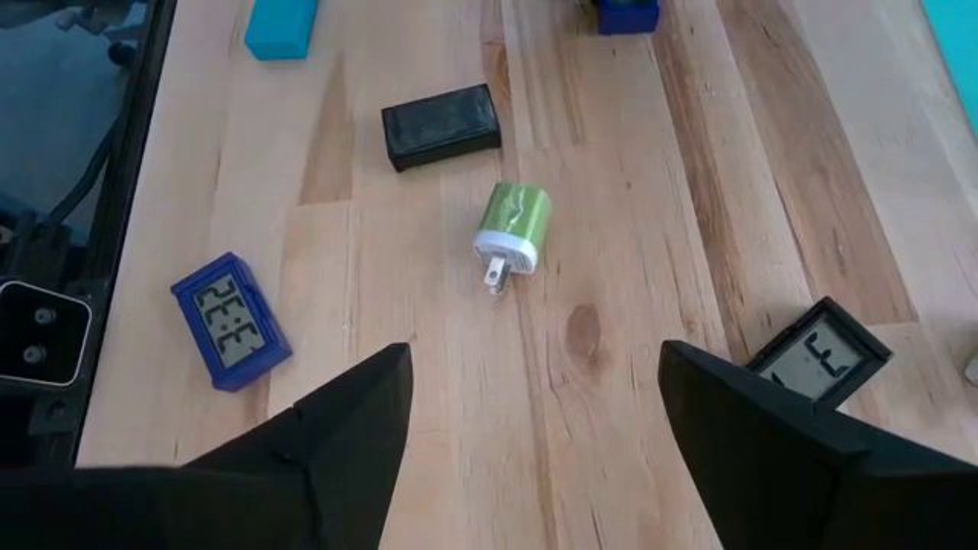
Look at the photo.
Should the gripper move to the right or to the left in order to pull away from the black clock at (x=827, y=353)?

left

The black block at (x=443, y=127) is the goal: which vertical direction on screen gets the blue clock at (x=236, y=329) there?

up

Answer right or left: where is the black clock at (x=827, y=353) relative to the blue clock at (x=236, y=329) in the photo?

right

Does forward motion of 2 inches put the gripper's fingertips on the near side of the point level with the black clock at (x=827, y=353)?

Yes

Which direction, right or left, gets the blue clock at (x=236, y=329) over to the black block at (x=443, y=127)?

right

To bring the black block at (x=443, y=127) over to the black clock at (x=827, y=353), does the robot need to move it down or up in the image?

down

